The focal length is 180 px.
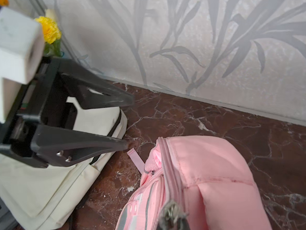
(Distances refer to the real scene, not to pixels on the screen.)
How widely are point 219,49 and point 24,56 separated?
1.685 feet

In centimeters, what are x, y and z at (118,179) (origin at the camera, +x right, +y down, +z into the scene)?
(-10.3, 18.5, 54.1)

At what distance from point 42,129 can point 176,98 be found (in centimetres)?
56.4

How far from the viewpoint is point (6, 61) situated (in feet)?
0.378

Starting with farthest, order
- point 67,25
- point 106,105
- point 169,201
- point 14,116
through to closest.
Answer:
1. point 67,25
2. point 106,105
3. point 14,116
4. point 169,201

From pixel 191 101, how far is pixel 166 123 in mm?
130

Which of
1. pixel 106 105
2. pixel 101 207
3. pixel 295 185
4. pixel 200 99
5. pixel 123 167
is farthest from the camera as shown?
pixel 200 99

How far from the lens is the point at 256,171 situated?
1.480ft

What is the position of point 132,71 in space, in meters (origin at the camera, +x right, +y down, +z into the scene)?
(-0.084, -0.176, 0.788)

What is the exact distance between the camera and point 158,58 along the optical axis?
666 millimetres

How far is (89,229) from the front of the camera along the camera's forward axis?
18.74 inches

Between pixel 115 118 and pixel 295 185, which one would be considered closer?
pixel 295 185

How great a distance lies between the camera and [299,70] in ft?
1.445

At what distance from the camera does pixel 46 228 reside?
46.4 centimetres

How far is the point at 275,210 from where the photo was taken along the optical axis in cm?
38.7

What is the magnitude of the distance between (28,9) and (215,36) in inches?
28.66

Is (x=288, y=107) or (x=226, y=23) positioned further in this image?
(x=288, y=107)

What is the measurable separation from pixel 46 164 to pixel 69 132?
54 mm

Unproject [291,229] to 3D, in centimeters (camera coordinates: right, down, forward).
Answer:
(32.0, 24.4, 35.8)

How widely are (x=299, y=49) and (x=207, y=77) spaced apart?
0.264 m

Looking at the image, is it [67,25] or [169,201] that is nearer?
[169,201]

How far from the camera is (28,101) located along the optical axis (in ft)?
0.586

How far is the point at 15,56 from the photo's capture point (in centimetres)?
11.2
